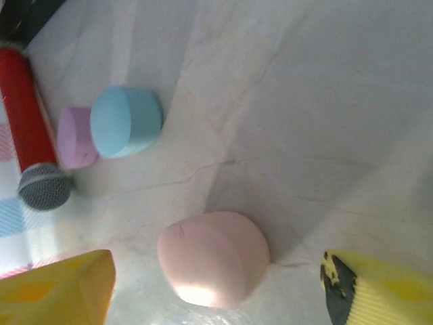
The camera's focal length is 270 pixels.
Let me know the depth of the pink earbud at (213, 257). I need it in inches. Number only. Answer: 4.2
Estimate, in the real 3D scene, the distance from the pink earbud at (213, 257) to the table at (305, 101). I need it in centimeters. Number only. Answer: 7.1
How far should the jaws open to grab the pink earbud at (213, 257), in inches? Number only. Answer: 2.0
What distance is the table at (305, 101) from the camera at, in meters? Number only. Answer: 0.101
